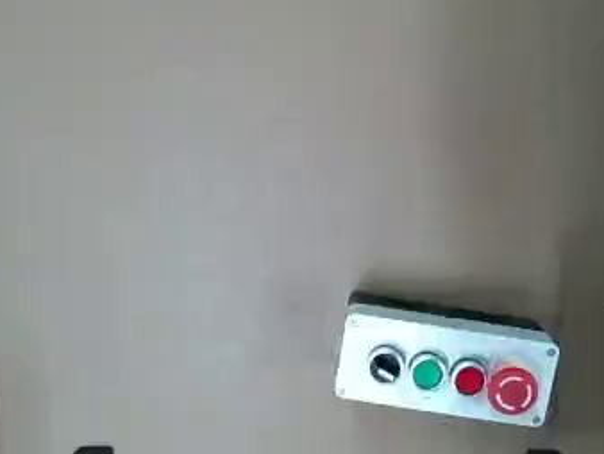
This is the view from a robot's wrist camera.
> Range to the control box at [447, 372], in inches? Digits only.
21.0
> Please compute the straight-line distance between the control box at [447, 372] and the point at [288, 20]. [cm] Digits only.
31.2
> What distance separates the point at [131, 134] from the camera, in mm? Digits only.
600
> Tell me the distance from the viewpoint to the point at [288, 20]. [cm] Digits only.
57.3
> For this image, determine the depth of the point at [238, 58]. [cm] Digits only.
58.2
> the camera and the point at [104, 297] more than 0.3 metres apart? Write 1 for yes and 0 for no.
1
